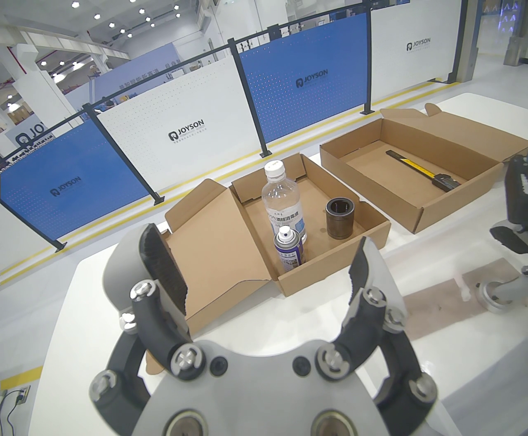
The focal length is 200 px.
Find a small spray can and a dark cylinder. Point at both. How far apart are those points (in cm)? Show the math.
Small spray can: at (288, 242), depth ≈ 30.3 cm
Dark cylinder: at (340, 209), depth ≈ 37.7 cm
Gap in the image plane ≈ 12.4 cm
Depth gap = 37.7 - 30.3 = 7.4 cm
Straight-line distance = √(gap in the image plane² + depth gap²) = √(12.4² + 7.4²) = 14.4 cm
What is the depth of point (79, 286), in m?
0.53
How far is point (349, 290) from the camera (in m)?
0.33
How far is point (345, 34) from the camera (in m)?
1.91
